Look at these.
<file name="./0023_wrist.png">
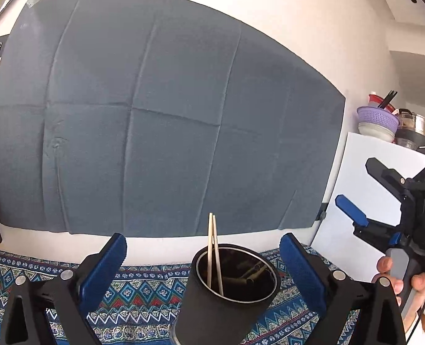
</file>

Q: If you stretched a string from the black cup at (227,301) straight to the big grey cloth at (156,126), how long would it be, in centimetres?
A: 34.8
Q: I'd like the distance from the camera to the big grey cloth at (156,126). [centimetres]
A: 38.3
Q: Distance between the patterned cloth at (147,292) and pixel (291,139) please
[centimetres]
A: 57.0
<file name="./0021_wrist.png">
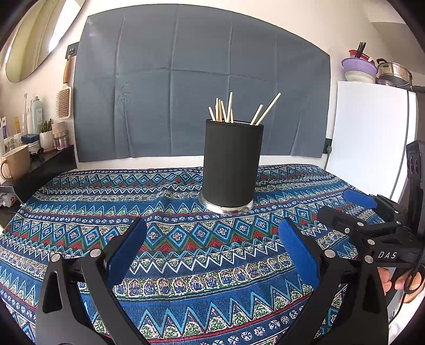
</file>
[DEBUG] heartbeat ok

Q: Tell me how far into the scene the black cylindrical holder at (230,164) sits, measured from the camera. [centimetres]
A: 27.2
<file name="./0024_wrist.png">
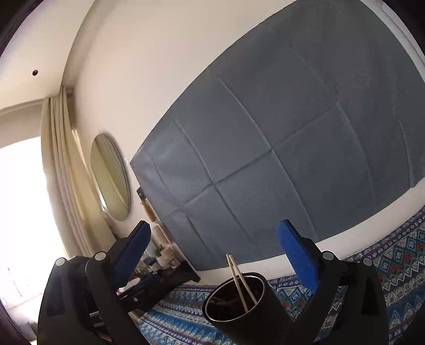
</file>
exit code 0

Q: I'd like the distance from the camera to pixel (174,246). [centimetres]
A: 72.4
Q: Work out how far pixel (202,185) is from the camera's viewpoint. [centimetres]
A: 53.0
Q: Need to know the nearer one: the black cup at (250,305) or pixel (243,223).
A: black cup at (250,305)
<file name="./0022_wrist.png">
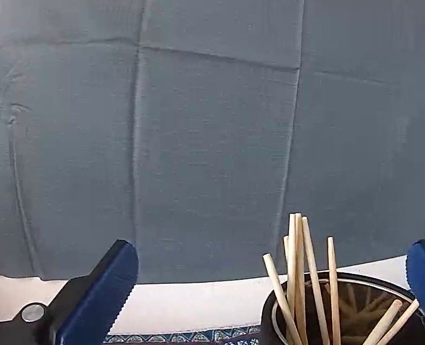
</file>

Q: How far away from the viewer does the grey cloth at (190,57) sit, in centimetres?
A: 38.3
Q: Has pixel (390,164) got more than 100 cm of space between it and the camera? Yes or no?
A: no
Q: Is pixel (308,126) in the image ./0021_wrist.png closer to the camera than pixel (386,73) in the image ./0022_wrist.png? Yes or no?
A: no
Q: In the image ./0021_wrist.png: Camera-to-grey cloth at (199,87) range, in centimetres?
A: 50.5
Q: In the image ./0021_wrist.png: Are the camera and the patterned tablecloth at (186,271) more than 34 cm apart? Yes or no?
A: no
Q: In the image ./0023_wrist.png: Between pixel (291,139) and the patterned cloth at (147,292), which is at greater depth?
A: pixel (291,139)
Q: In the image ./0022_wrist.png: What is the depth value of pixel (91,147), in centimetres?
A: 38.5
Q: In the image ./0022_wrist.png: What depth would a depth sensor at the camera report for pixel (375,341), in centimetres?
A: 16.8
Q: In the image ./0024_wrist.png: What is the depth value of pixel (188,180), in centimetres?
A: 55.7
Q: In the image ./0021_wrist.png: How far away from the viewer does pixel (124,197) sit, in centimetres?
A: 31.5
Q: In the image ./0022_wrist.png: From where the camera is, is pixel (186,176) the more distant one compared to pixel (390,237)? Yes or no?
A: no
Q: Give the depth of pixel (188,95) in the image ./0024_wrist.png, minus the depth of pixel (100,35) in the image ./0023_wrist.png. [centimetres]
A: 19.9
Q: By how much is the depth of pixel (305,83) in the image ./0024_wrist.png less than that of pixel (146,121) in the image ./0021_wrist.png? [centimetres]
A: 21.2
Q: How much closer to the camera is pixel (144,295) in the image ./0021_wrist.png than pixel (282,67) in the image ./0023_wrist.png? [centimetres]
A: 34.3
